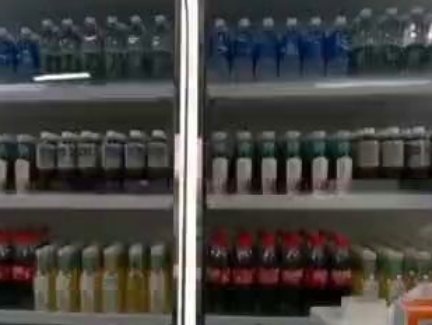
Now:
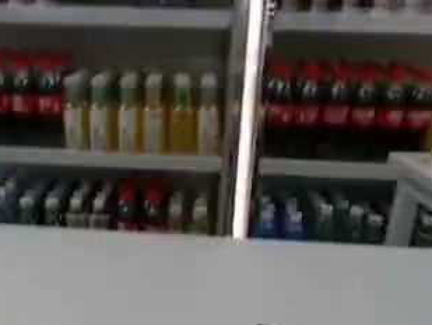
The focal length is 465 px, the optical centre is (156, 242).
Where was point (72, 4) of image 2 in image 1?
[45, 193]
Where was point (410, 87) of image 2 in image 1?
[331, 251]
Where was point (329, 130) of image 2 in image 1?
[263, 290]
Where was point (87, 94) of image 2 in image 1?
[54, 263]
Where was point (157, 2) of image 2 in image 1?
[113, 190]
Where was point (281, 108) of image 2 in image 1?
[220, 272]
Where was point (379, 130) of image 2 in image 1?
[307, 288]
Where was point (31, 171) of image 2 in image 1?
out of view
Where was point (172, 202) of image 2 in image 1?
out of view
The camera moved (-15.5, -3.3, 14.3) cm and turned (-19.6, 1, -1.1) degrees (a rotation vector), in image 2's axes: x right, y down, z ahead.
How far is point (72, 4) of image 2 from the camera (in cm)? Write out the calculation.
Match in image 1: (45, 193)
Lens distortion: small
With the camera's turn undone = (45, 193) rotated by (19.6, -1, 1.1) degrees = (27, 16)
Parallax in x = 27 - 72 = -45 px
Pixels from centre = 27 - 156 = -129 px
Depth = (focal length * move right - pixels from centre * move ahead) / parallax = (465 * (-15.5) - (-129) * 14.3) / (-45) = (-7207.5 - (-1844.7)) / (-45) = -5362.8 / (-45) = 119.2 cm
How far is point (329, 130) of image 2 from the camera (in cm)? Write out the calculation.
Match in image 1: (263, 290)
Lens distortion: small
With the camera's turn undone = (263, 290) rotated by (19.6, -1, 1.1) degrees = (257, 131)
Parallax in x = 257 - 329 = -72 px
Pixels from centre = 257 - 156 = 101 px
Depth = (focal length * move right - pixels from centre * move ahead) / parallax = (465 * (-15.5) - 101 * 14.3) / (-72) = (-7207.5 - 1444.3) / (-72) = -8651.8 / (-72) = 120.2 cm
